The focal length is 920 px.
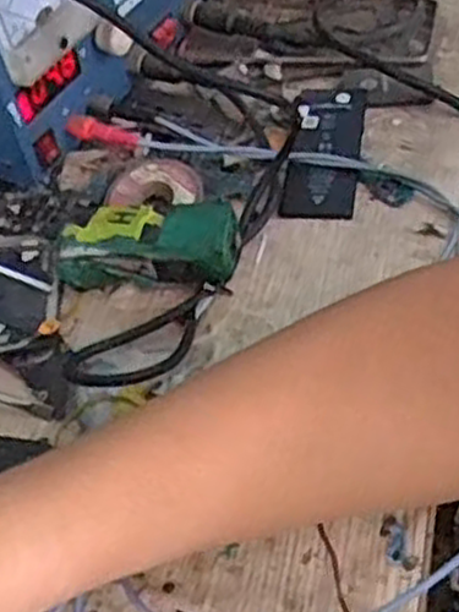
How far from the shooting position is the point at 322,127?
506 mm

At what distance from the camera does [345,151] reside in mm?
490

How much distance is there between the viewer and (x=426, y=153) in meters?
0.490

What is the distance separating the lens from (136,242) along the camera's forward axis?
441mm

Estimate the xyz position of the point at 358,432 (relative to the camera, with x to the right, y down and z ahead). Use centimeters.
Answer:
(4.5, 4.4, 32.3)

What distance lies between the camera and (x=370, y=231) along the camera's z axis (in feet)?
1.515

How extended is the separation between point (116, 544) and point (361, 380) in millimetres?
100

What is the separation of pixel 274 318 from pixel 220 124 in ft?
0.469

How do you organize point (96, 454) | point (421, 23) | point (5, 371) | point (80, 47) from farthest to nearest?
point (421, 23) > point (80, 47) > point (5, 371) > point (96, 454)

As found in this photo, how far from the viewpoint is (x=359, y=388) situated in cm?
32.7

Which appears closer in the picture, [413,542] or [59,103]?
[413,542]

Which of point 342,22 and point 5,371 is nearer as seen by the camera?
point 5,371

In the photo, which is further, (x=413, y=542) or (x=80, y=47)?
(x=80, y=47)

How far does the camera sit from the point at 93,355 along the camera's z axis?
0.436 metres

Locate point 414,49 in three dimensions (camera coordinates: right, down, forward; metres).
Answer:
(0.112, -0.156, 0.547)

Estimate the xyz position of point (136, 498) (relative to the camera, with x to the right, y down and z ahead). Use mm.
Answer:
(-30, 62, 305)

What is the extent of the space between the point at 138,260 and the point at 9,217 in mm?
104

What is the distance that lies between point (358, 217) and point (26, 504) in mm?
240

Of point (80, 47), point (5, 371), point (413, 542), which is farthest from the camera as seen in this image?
point (80, 47)

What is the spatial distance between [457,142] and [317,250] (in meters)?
0.106

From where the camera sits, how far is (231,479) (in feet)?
1.037

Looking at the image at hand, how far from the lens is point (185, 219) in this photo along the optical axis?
0.446m

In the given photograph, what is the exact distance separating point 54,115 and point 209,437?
25.4 cm
